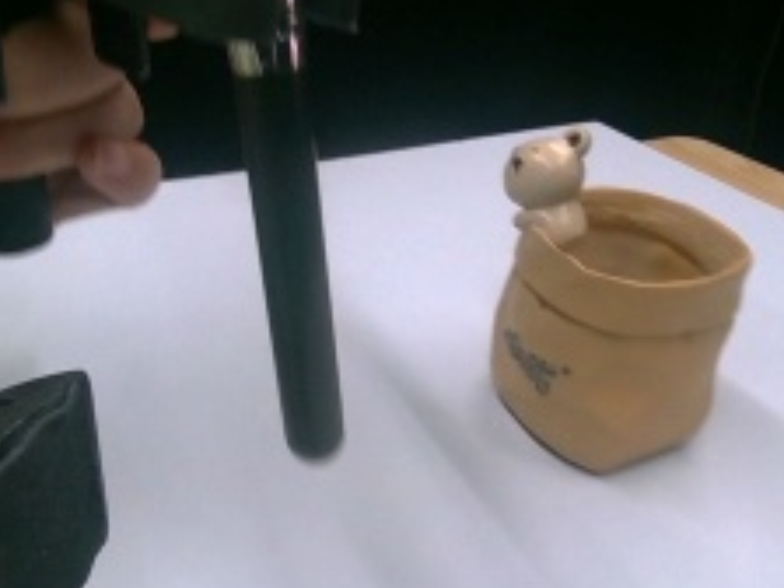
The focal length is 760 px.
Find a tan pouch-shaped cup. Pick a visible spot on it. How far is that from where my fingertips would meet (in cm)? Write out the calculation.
Where the fingertips would meet: pixel (450, 390), depth ≈ 11.2 cm
Tan pouch-shaped cup: pixel (617, 309), depth ≈ 23.3 cm
Ahead = object depth − fingertip depth = 23.3 − 11.2 = 12.1 cm
Right of the fingertips ≈ 6.1 cm
Down from the fingertips ≈ -1.8 cm
Total distance = √(ahead² + right² + down²) = √(12.1² + 6.1² + (-1.8)²) = 13.7 cm
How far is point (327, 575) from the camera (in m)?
0.23
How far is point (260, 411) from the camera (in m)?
0.29
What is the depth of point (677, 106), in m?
1.36
